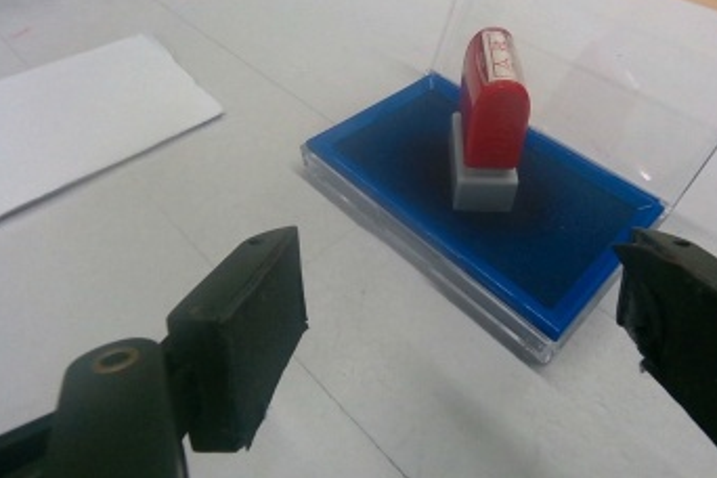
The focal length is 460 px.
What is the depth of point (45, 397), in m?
0.14
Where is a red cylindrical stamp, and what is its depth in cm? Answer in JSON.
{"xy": [493, 91], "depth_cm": 14.6}
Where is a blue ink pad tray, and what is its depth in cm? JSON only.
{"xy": [520, 263], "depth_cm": 16.7}
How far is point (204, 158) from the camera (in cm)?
21.6
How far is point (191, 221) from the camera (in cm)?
19.2
